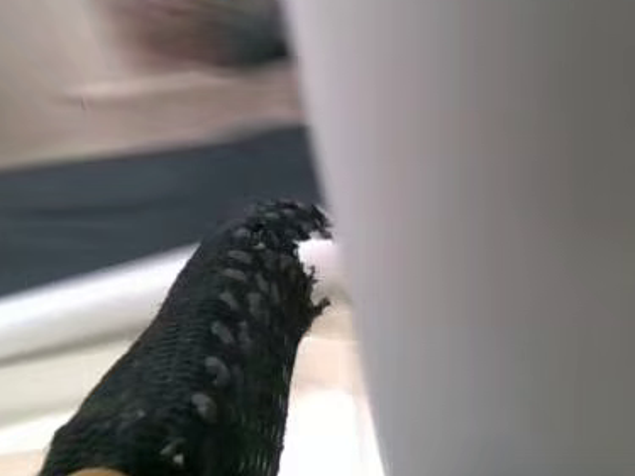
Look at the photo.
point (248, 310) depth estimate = 2.7 in
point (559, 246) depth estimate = 1.8 in
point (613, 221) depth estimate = 1.8 in
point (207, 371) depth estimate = 2.5 in
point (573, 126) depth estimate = 1.7 in
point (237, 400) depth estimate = 2.5 in
